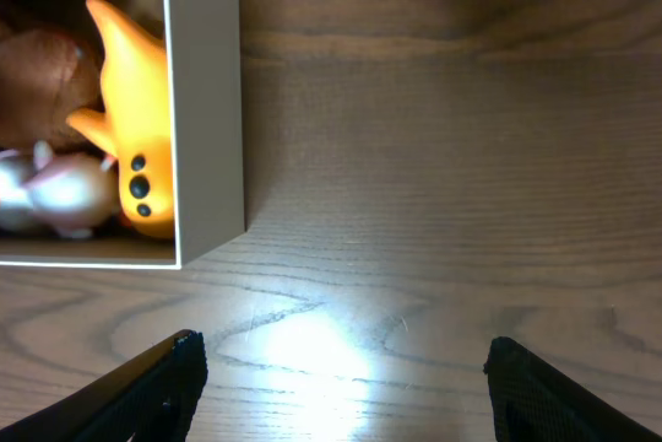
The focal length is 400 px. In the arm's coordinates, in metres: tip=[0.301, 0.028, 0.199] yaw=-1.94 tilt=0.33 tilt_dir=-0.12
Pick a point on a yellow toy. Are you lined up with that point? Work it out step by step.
Yellow toy: at (128, 130)
Going straight down, the gripper lands at: (368, 235)
Gap right in the picture ≈ -0.147 m
Gap up in the picture ≈ 0.073 m
Picture right, in the arm's axes = (cos(yaw), sin(yaw)) = (cos(-1.94), sin(-1.94)) = (-0.361, -0.933)
Picture up, in the arm's axes = (-sin(yaw), cos(yaw)) = (0.933, -0.361)
Move = gap right · picture right + gap up · picture up = -0.147 · (-0.361, -0.933) + 0.073 · (0.933, -0.361) = (0.121, 0.111) m
New position = tip + move = (0.301, 0.028) + (0.121, 0.111) = (0.422, 0.139) m
Distance to move = √(0.121² + 0.111²) = 0.164 m
Lined up (within 0.02 m)? 0.164 ≥ 0.02, so no
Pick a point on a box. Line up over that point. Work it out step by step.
Box: at (201, 20)
Going straight down, the gripper lands at: (368, 235)
Gap right in the picture ≈ -0.095 m
Gap up in the picture ≈ 0.134 m
Picture right, in the arm's axes = (cos(yaw), sin(yaw)) = (cos(-1.94), sin(-1.94)) = (-0.361, -0.933)
Picture up, in the arm's axes = (-sin(yaw), cos(yaw)) = (0.933, -0.361)
Move = gap right · picture right + gap up · picture up = -0.095 · (-0.361, -0.933) + 0.134 · (0.933, -0.361) = (0.159, 0.040) m
New position = tip + move = (0.301, 0.028) + (0.159, 0.040) = (0.460, 0.068) m
Distance to move = √(0.159² + 0.040²) = 0.164 m
Lined up before moving (within 0.02 m)? 0.164 ≥ 0.02, so no
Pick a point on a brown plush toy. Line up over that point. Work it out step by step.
Brown plush toy: at (26, 71)
Going straight down, the gripper lands at: (368, 235)
Gap right in the picture ≈ -0.197 m
Gap up in the picture ≈ 0.105 m
Picture right, in the arm's axes = (cos(yaw), sin(yaw)) = (cos(-1.94), sin(-1.94)) = (-0.361, -0.933)
Picture up, in the arm's axes = (-sin(yaw), cos(yaw)) = (0.933, -0.361)
Move = gap right · picture right + gap up · picture up = -0.197 · (-0.361, -0.933) + 0.105 · (0.933, -0.361) = (0.169, 0.146) m
New position = tip + move = (0.301, 0.028) + (0.169, 0.146) = (0.470, 0.174) m
Distance to move = √(0.169² + 0.146²) = 0.223 m
Lined up before moving (within 0.02 m)? 0.223 ≥ 0.02, so no
